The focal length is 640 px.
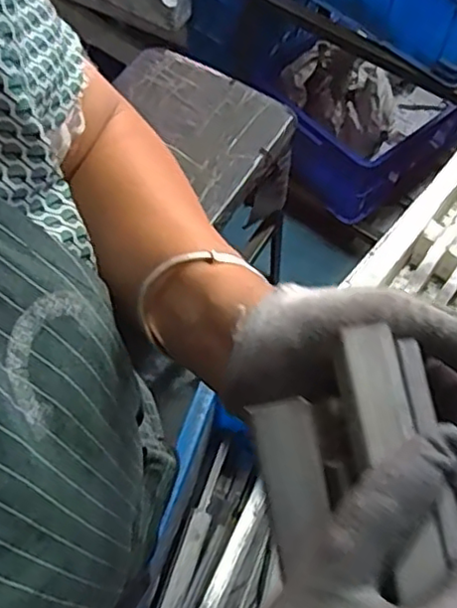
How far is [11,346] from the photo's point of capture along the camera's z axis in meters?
0.250

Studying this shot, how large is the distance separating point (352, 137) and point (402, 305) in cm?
124.5

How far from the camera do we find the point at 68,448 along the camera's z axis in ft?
0.921

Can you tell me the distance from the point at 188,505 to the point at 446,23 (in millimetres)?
804

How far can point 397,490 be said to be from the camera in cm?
18.6

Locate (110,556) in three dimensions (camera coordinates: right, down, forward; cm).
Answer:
(-6.2, 13.5, 33.5)

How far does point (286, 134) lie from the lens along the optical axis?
3.252ft

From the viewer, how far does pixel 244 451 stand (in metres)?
0.645

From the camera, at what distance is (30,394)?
25.6 centimetres

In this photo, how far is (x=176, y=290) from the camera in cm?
29.6

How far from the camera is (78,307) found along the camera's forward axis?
0.908ft

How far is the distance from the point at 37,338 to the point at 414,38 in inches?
37.38

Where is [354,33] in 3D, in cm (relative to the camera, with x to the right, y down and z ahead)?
(21.3, -45.3, 109.0)

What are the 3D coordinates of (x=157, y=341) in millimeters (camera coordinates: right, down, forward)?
(-34, 19, 310)

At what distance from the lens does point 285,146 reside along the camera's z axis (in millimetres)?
999
